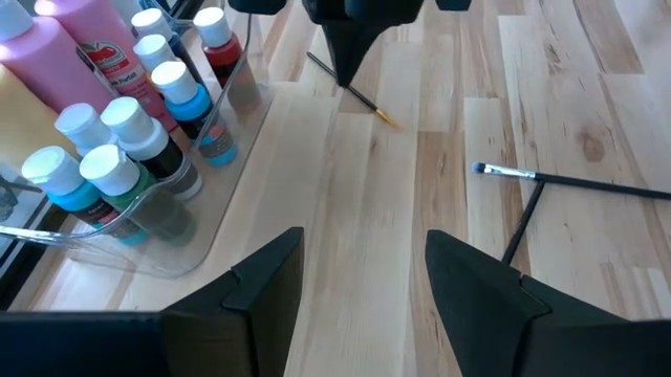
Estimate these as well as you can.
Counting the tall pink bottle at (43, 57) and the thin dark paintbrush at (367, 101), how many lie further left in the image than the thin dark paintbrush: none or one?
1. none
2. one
2
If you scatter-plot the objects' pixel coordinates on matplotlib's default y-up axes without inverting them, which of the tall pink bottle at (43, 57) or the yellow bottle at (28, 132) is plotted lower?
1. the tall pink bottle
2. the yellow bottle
1
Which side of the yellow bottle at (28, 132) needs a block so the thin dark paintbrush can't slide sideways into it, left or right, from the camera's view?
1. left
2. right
2
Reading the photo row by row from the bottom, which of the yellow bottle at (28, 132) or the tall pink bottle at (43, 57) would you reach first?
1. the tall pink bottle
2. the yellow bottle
2
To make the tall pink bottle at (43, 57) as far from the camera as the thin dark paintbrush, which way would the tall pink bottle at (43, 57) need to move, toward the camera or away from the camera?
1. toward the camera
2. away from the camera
2
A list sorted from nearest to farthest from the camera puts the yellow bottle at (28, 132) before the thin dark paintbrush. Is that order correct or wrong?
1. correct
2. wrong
1
